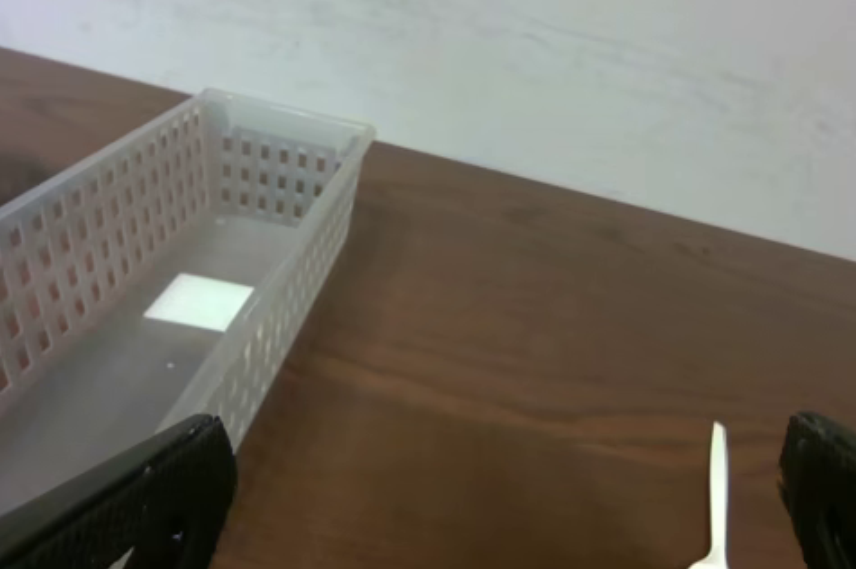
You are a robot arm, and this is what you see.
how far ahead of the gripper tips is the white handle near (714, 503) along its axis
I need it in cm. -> Approx. 15.7 cm.
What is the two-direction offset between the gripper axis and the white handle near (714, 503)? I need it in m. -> Right: 0.117 m, down: 0.184 m.
